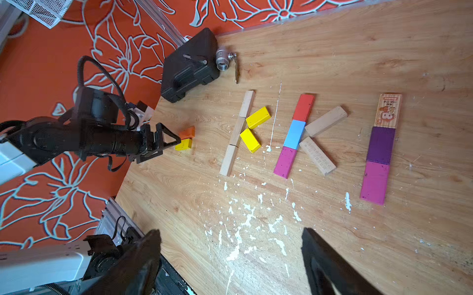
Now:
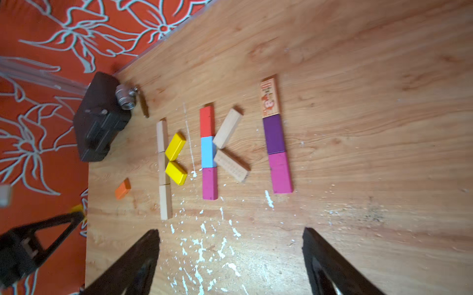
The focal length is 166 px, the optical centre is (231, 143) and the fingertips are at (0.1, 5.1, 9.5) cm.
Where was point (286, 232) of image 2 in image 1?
[357, 238]
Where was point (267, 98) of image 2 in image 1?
[386, 110]
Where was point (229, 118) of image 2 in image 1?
[332, 113]
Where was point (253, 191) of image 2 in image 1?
[331, 187]
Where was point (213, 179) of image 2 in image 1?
[292, 160]
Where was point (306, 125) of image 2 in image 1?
[422, 151]
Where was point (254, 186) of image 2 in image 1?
[334, 183]
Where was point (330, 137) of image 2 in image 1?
[449, 172]
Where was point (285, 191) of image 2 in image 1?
[374, 201]
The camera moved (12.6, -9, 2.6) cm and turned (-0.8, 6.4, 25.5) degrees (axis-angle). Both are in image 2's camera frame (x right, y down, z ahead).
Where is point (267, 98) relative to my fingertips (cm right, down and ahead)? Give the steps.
Match in image 1: (386, 110)
Lens distortion: small
With the camera's turn undone = (386, 110) rotated by (0.8, -6.4, -25.5) degrees = (329, 56)
Parallax in x = 329 - 267 = 62 px
Pixels from centre = 329 - 231 = 98 px
Depth = (focal length * move right - pixels from centre * move ahead) / parallax = (166 * 12.6 - 98 * 2.6) / 62 = (2091.6 - 254.8) / 62 = 1836.8 / 62 = 29.6 cm
Right of the camera ≈ 6.4 cm
Down from the camera ≈ -7.5 cm
From the fingertips = (right, down, depth) - fingertips = (6.4, -7.5, 29.6) - (0.1, 5.1, 9.5) = (6.3, -12.6, 20.1) cm
Between the fingers? no
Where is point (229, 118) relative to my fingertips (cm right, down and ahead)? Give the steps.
Match in image 1: (332, 113)
Lens distortion: small
With the camera's turn undone = (332, 113) rotated by (0.8, -6.4, -25.5) degrees = (287, 78)
Parallax in x = 287 - 229 = 58 px
Pixels from centre = 287 - 231 = 56 px
Depth = (focal length * move right - pixels from centre * move ahead) / parallax = (166 * 12.6 - 56 * 2.6) / 58 = (2091.6 - 145.6) / 58 = 1946 / 58 = 33.6 cm
Right of the camera = (x - centre x) * depth / focal length = (229 - 231) * 33.6 / 166 = -0.4 cm
Down from the camera = (y - centre y) * depth / focal length = (118 - 143) * 33.6 / 166 = -5.1 cm
From the fingertips = (right, down, depth) - fingertips = (-0.4, -5.1, 33.6) - (0.1, 5.1, 9.5) = (-0.5, -10.2, 24.1) cm
Between the fingers? no
